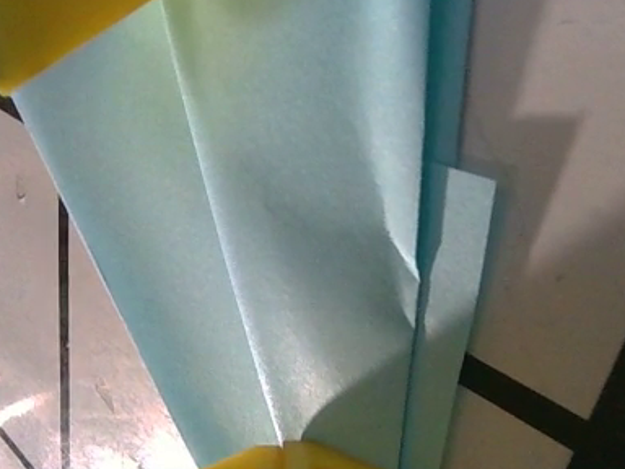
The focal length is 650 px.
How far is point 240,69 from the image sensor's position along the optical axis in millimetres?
78

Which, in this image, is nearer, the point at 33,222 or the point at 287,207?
the point at 287,207

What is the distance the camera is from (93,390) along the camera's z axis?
0.133 metres

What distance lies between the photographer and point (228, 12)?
0.076 metres

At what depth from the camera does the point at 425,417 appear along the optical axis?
0.076 metres

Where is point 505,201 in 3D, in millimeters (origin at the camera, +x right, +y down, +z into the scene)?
(19, -3, 64)

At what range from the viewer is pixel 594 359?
62 mm

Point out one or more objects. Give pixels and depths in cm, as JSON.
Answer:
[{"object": "paper", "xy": [301, 171], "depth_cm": 7.6}]

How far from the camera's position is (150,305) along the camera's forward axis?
0.108 meters

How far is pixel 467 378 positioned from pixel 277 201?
0.030 metres

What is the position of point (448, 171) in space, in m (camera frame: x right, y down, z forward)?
(0.014, -0.006, 0.067)

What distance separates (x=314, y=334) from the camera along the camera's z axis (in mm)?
82

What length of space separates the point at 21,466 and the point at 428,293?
15.1 centimetres

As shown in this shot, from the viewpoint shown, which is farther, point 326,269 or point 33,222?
point 33,222

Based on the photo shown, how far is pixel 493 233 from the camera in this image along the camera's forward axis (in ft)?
0.216

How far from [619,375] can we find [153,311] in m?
0.072

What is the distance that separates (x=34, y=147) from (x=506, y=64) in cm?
9.8

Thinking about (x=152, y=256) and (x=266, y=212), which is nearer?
(x=266, y=212)
